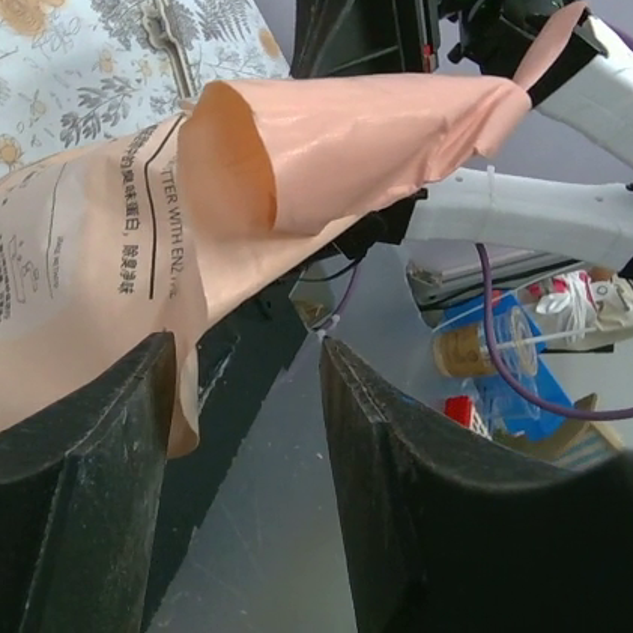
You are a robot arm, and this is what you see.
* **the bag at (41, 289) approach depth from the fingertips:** 0.042 m.
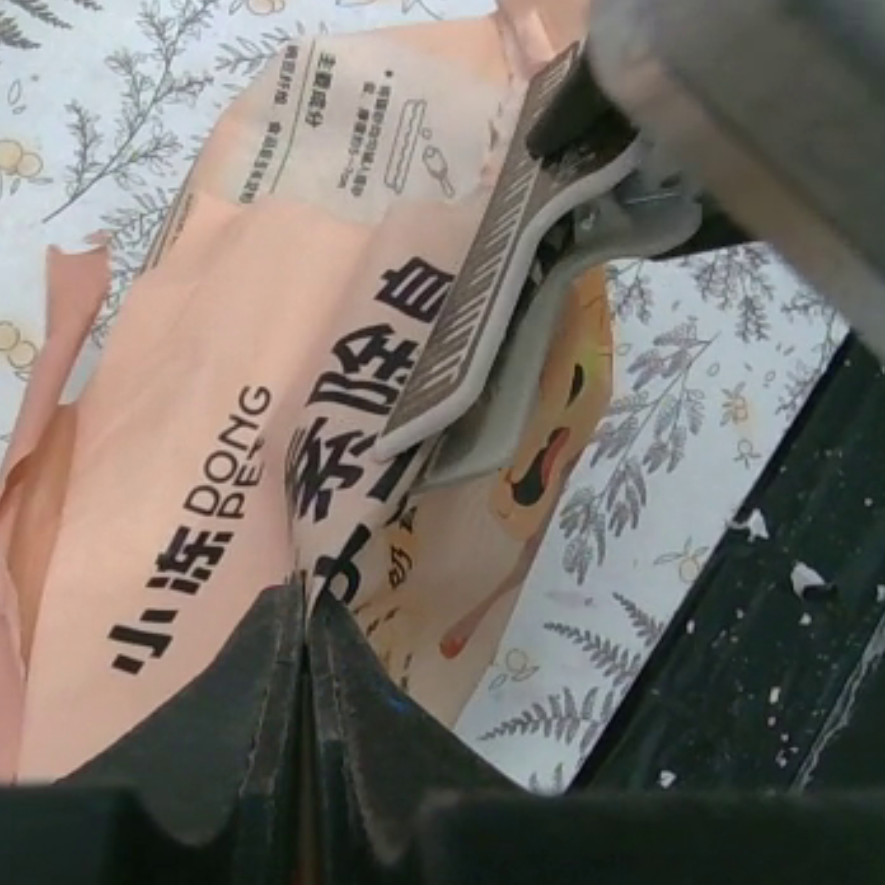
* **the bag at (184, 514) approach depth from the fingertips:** 0.034 m.
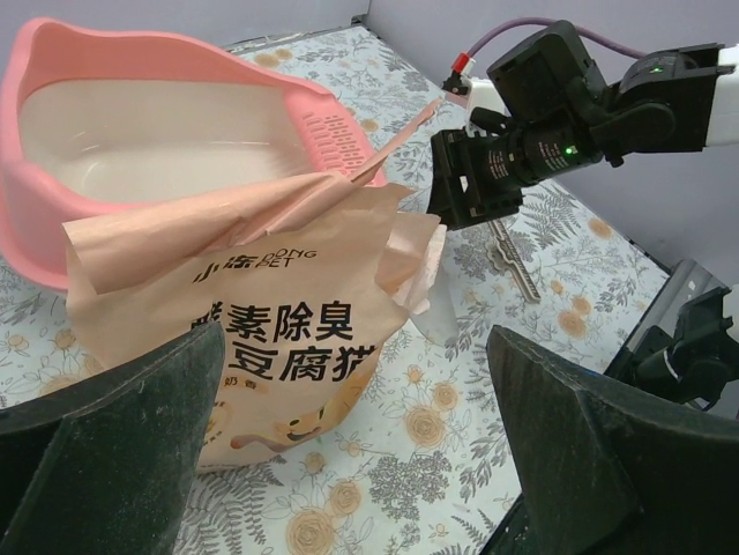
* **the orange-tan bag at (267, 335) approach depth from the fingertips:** 0.053 m.
